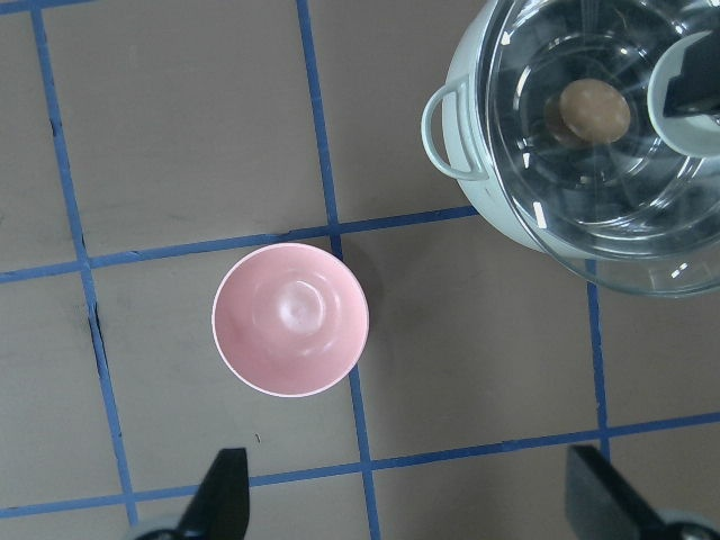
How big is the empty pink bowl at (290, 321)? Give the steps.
Physical span ≈ 13.5 cm
Opposite edges: (212, 320), (368, 320)
Span in the image = 368 − 212 = 156 px
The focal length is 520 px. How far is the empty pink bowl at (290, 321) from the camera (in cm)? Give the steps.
Depth = focal length × physical span ÷ span in the image = 520 × 13.5 ÷ 156 = 45.0 cm
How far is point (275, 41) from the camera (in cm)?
47.4
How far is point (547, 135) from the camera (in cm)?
43.4
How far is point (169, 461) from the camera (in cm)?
51.6
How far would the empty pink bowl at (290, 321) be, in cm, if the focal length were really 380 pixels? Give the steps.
Depth = focal length × physical span ÷ span in the image = 380 × 13.5 ÷ 156 = 32.9 cm
